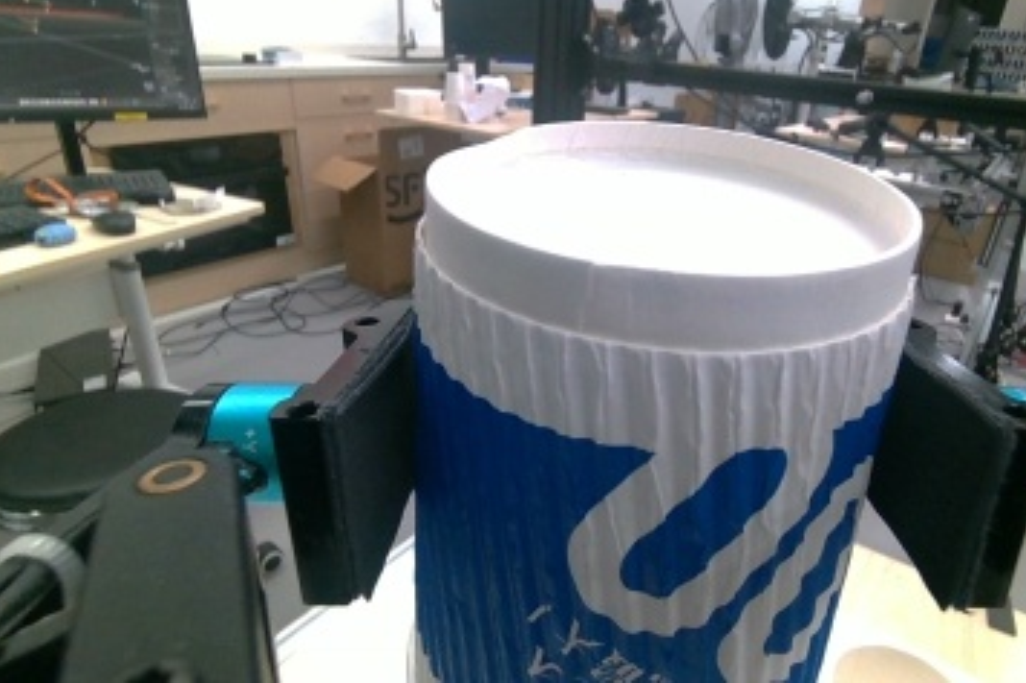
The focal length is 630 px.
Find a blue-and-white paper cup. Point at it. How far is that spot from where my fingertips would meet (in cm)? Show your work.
Where the fingertips would meet: pixel (631, 371), depth ~ 11.2 cm
Blue-and-white paper cup: pixel (664, 266), depth ~ 5.8 cm
Ahead = object depth - fingertip depth = 5.8 - 11.2 = -5.4 cm
Right of the fingertips ~ -0.2 cm
Down from the fingertips ~ -1.3 cm
Total distance = sqrt(ahead**2 + right**2 + down**2) = sqrt((-5.4)**2 + (-0.2)**2 + (-1.3)**2) = 5.6 cm
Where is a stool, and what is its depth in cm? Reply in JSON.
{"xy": [53, 459], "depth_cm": 92.1}
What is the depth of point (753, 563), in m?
0.070
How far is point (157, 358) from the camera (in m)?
1.638
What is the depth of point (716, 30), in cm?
375.4
